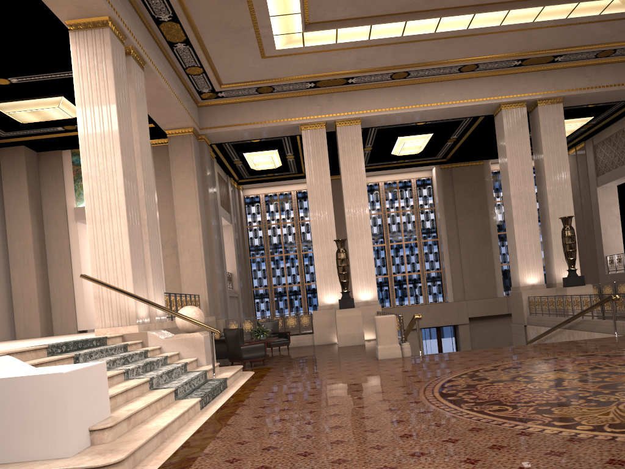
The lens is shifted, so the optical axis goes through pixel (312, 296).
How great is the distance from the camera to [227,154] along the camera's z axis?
18252mm

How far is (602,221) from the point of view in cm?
2003

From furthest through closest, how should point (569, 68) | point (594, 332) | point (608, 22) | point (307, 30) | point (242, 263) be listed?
point (242, 263), point (569, 68), point (608, 22), point (307, 30), point (594, 332)

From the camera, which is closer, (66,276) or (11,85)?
(11,85)

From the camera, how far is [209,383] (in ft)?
25.9

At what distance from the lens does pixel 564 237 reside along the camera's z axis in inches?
551

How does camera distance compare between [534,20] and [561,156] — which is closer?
[534,20]

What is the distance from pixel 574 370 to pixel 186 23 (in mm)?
9924

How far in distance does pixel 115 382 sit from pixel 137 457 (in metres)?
2.15

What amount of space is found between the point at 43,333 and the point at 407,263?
14.1m

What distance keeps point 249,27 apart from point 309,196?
4975mm

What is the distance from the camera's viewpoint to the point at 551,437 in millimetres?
3978

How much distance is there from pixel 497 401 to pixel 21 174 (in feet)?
47.7

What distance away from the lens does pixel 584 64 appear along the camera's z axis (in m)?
15.2

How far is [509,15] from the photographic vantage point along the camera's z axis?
12.3 meters

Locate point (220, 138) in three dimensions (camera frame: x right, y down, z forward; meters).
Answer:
(-2.74, -4.71, 16.04)

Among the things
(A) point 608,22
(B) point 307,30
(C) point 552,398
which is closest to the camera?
(C) point 552,398

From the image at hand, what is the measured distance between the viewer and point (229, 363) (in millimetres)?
11791

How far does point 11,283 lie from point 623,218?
22957 millimetres

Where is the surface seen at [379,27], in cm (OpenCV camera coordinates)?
(154, -615, 1230)

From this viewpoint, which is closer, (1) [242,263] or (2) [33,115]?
(2) [33,115]

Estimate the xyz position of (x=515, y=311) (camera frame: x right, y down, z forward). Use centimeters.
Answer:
(593, 45, 1572)

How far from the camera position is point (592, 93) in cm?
1527
